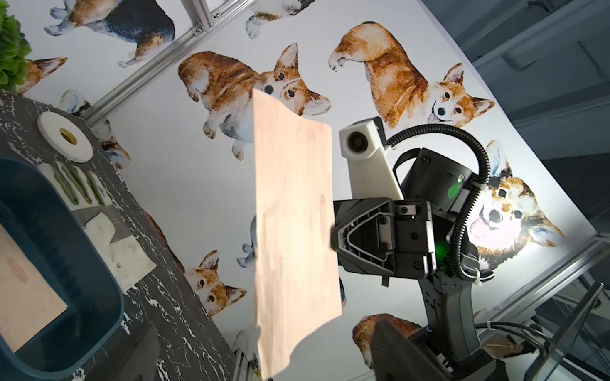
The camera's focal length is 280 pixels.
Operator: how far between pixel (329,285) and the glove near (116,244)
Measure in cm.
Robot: 47.1 cm
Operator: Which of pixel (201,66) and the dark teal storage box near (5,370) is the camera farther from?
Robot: pixel (201,66)
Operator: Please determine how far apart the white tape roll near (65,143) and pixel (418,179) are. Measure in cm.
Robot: 65.4 cm
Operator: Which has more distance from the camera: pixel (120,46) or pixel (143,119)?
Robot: pixel (143,119)
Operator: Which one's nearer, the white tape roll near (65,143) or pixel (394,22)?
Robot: the white tape roll near (65,143)
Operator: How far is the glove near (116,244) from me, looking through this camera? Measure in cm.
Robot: 49.6 cm
